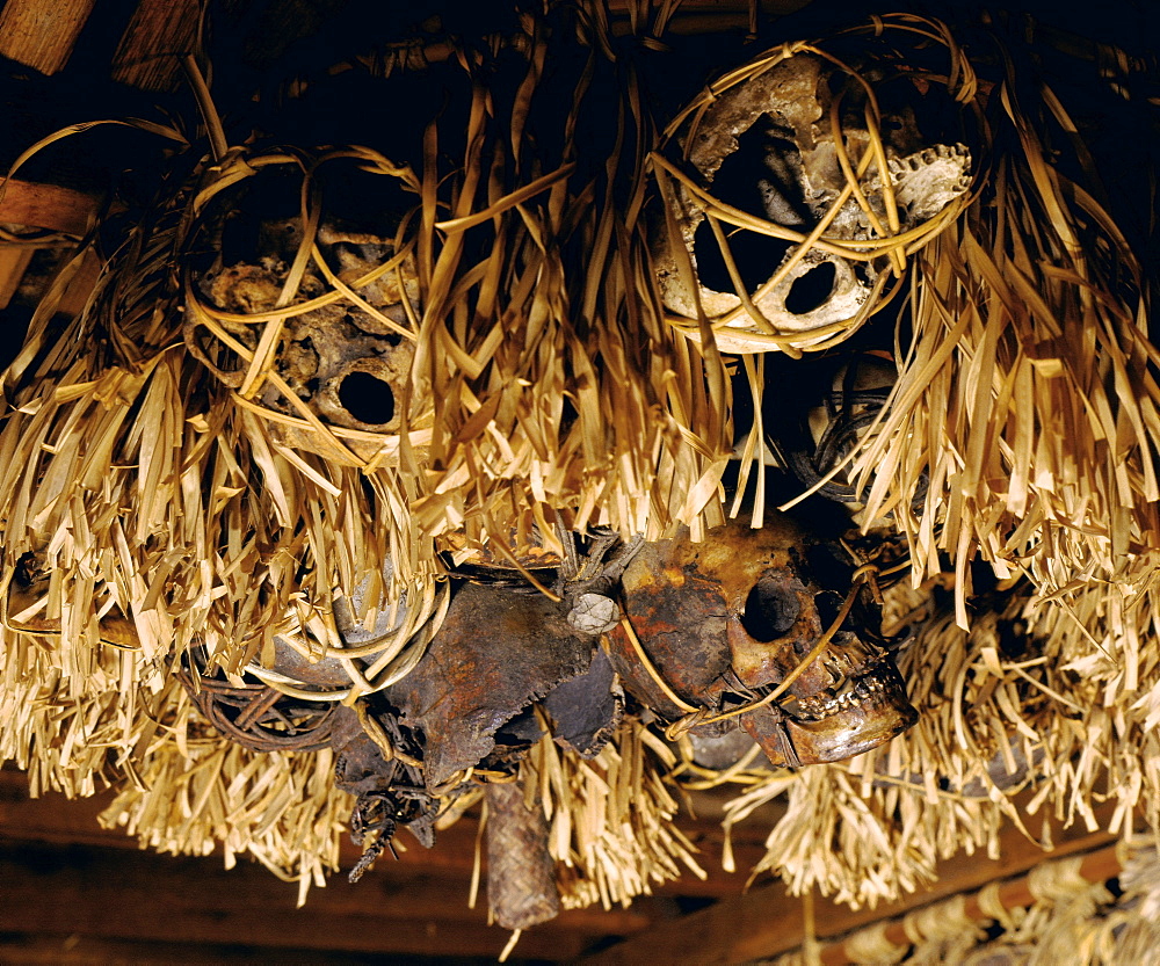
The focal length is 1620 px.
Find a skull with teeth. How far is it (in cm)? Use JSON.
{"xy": [760, 640], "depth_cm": 102.6}
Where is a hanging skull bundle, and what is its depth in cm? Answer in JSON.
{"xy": [802, 195], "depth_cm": 88.1}
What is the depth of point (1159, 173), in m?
0.956
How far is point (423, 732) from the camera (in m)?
1.107
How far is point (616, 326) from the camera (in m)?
0.861
